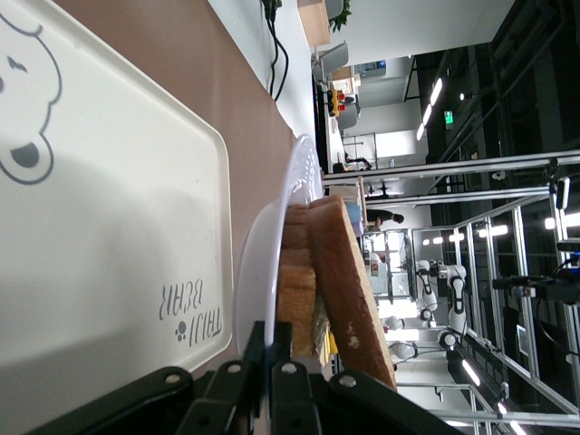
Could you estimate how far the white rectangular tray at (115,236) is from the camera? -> 26.1 cm
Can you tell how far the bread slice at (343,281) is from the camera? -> 17.7 cm
